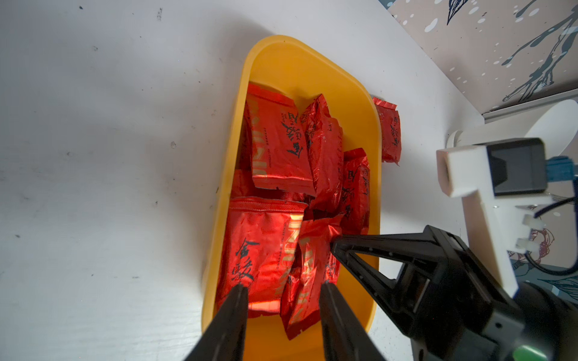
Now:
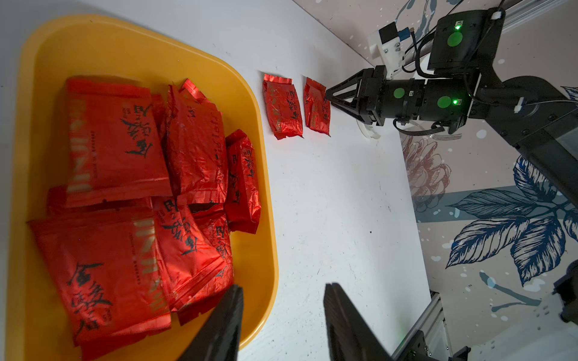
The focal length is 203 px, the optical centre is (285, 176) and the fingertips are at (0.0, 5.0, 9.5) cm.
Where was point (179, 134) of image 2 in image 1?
[321, 144]
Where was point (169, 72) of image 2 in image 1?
[311, 87]
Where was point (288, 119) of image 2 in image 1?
[389, 144]
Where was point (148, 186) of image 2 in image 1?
[300, 183]
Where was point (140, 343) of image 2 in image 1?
[252, 319]
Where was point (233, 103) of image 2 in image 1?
[356, 122]
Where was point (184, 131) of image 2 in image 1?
[324, 142]
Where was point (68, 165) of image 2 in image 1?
[252, 152]
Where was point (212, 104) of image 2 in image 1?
[336, 120]
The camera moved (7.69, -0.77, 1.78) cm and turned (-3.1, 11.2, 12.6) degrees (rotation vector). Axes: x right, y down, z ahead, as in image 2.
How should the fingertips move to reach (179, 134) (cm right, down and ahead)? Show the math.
Same point in image 1: (321, 144)
Lens distortion: small
Without the rotation = (321, 144) rotated by (3.1, -11.2, -12.6) degrees = (272, 130)
Parallax in x = 272 - 179 = 93 px
Pixels from centre = 272 - 285 = -13 px
Depth = (focal length * move right - pixels from centre * move ahead) / parallax = (203 * 7.69 - (-13) * 1.78) / 93 = (1561.07 - (-23.14)) / 93 = 1584.21 / 93 = 17.0 cm
Right of the camera ≈ -8.9 cm
Down from the camera ≈ -3.3 cm
Offset = (right, down, depth) - fingertips = (-8.9, -3.3, 17.0) - (0.0, 5.0, 9.5) = (-8.9, -8.3, 7.5) cm
Between the fingers? no
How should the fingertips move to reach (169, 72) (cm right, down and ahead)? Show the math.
Same point in image 1: (311, 87)
Lens distortion: small
Without the rotation = (311, 87) rotated by (3.1, -11.2, -12.6) degrees = (250, 74)
Parallax in x = 250 - 169 = 81 px
Pixels from centre = 250 - 285 = -35 px
Depth = (focal length * move right - pixels from centre * move ahead) / parallax = (203 * 7.69 - (-35) * 1.78) / 81 = (1561.07 - (-62.3)) / 81 = 1623.37 / 81 = 20.0 cm
Right of the camera ≈ -11.5 cm
Down from the camera ≈ -9.6 cm
Offset = (right, down, depth) - fingertips = (-11.5, -9.6, 20.0) - (0.0, 5.0, 9.5) = (-11.5, -14.6, 10.5) cm
Between the fingers? no
